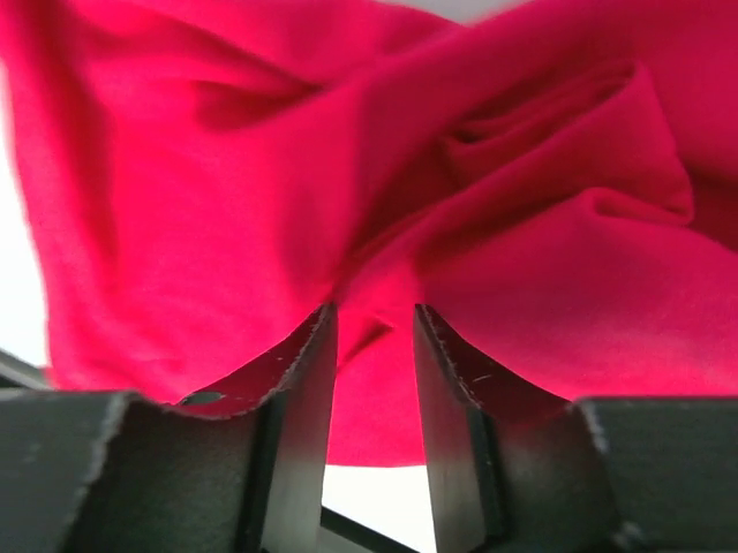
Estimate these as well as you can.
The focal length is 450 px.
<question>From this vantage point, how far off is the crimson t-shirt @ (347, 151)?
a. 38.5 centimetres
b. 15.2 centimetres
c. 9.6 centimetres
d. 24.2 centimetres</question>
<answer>b</answer>
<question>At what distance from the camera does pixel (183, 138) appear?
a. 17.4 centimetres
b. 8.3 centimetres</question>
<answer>a</answer>
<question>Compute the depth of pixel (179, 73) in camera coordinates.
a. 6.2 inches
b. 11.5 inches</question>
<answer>a</answer>
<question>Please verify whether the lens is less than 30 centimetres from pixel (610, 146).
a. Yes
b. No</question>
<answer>a</answer>
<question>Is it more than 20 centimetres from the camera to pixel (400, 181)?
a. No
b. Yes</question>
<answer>a</answer>
